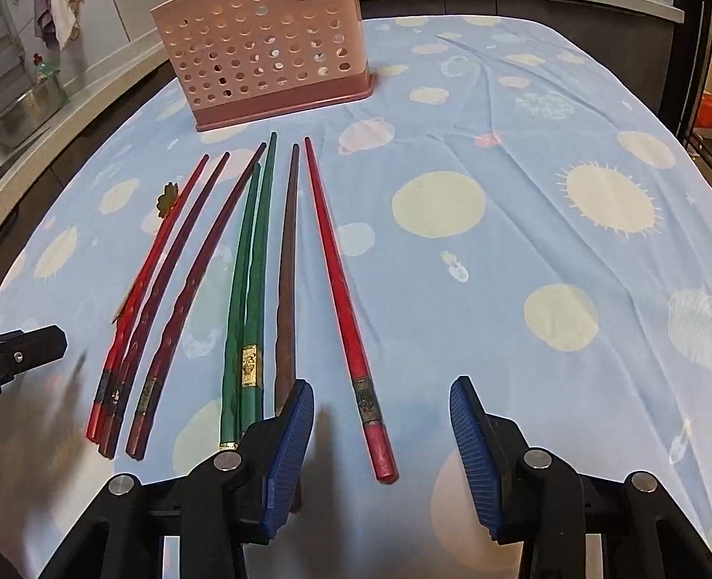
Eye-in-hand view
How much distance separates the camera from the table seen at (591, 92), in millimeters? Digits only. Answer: 265
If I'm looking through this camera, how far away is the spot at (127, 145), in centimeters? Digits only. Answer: 38.7
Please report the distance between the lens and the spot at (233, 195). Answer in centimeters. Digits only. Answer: 23.8
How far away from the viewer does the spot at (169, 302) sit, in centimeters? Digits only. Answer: 19.4
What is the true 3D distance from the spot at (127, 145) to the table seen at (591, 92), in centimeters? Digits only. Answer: 53.0
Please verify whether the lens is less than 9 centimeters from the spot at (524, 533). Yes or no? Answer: Yes.
